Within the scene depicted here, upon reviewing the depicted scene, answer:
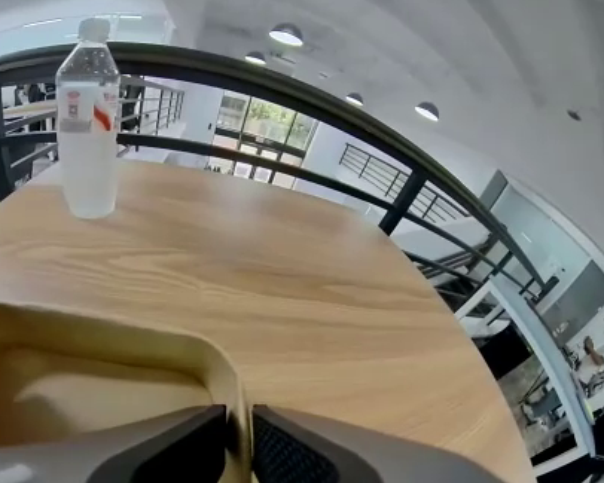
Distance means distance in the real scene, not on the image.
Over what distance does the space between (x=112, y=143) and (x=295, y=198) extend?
39.0 centimetres

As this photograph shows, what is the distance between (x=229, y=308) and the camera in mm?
188

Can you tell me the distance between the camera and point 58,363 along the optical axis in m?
0.073

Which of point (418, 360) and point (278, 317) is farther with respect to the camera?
point (418, 360)

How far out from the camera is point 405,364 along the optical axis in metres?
0.229

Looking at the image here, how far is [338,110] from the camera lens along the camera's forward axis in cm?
60.5

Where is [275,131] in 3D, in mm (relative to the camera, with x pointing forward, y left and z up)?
(6227, 609, 3083)

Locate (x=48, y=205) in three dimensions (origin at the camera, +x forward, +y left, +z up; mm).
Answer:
(190, 332, 75)

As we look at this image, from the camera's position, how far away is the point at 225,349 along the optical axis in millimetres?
150

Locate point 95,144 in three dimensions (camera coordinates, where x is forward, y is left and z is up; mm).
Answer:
(172, 203, 117)

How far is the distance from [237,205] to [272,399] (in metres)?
0.317

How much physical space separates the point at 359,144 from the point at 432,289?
268.83 inches

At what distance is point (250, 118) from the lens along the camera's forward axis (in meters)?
5.713

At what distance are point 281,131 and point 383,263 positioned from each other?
668.8 cm

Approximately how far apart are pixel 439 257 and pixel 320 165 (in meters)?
4.285

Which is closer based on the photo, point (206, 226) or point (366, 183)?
point (206, 226)

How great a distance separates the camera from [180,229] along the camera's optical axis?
0.259 m

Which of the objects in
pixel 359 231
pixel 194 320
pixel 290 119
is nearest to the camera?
pixel 194 320

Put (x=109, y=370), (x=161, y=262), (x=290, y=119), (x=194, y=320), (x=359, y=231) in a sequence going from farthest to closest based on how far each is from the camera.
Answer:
(x=290, y=119) → (x=359, y=231) → (x=161, y=262) → (x=194, y=320) → (x=109, y=370)

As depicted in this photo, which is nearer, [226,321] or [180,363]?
[180,363]

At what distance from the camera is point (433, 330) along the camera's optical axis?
1.053 ft

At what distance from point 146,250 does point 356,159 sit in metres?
7.115

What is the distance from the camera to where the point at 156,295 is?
163 millimetres
